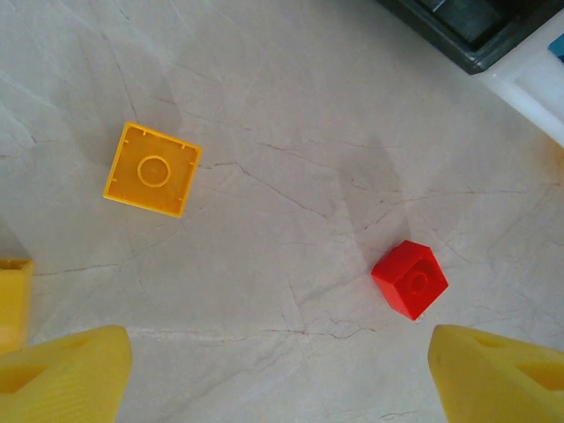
The planar move that aligns the end effector with the yellow lego seen at (155, 165) is 2.0 inches to the left and 1.1 inches up.
I need to move sideways to line up with the yellow tile seen at (16, 272), and the move is 3.8 inches to the left.
The distance from the fingertips to the red lego brick seen at (410, 278) is 5.0 inches.
